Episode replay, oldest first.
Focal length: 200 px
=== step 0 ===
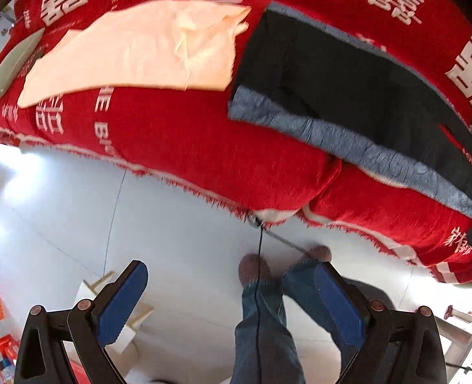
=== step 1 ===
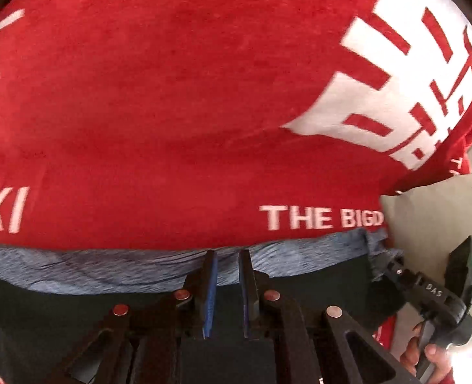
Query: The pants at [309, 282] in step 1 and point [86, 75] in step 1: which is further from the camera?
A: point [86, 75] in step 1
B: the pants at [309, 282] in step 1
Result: B
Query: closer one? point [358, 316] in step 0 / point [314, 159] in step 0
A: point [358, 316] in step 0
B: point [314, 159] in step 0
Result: A
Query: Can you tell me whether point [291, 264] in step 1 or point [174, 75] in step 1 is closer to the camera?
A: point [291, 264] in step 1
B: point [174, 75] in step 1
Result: B
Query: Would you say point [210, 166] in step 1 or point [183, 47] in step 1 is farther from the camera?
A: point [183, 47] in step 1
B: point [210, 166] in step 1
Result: B
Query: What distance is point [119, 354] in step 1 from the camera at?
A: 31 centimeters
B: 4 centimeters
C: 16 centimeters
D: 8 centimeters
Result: B
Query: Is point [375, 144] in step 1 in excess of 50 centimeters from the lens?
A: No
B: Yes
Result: A
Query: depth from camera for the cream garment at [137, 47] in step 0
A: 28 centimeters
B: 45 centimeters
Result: A
